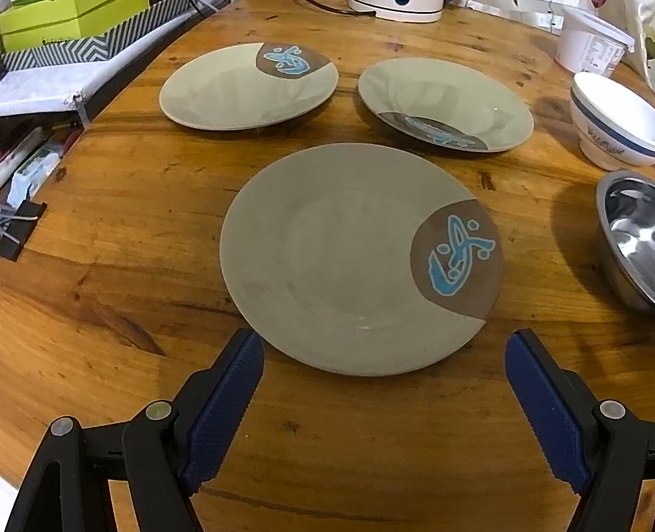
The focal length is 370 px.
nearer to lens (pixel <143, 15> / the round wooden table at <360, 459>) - the round wooden table at <360, 459>
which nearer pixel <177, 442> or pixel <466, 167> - pixel <177, 442>
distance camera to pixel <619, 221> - 7.9 inches
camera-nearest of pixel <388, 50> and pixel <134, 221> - pixel <134, 221>
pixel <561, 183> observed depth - 9.5 inches
